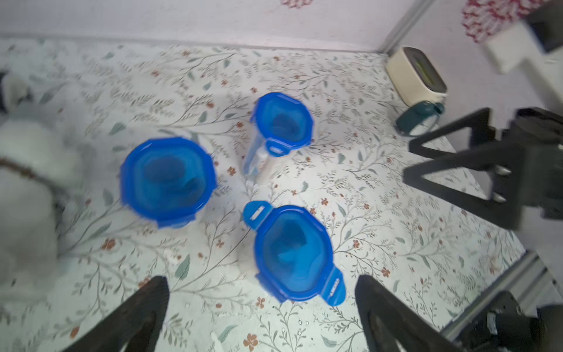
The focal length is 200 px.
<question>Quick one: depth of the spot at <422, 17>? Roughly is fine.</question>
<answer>The depth is 68 cm.</answer>
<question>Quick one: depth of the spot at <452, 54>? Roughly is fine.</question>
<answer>The depth is 63 cm.</answer>
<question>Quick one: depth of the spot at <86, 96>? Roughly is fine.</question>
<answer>The depth is 35 cm.</answer>
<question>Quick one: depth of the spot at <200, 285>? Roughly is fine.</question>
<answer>The depth is 28 cm.</answer>
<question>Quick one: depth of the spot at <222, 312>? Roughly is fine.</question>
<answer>The depth is 28 cm.</answer>
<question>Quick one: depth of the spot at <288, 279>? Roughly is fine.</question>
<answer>The depth is 18 cm.</answer>
